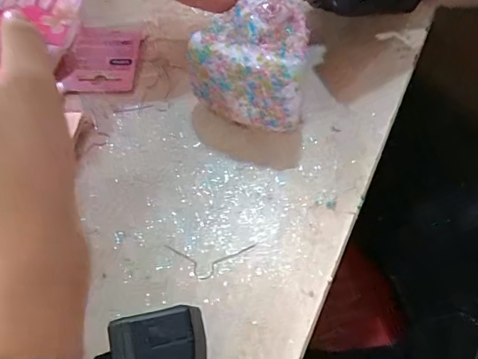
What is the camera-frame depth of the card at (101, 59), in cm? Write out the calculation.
Edges: (64, 88), (140, 32)
Physical size across the line of sight ≈ 6.5 cm
Size in the image = √((140 - 64)² + (88 - 32)²) = 94 px
Focal length ≈ 440 px
Depth = focal length × physical size / size in the image = 440 × 6.5 / 94 = 30.4 cm
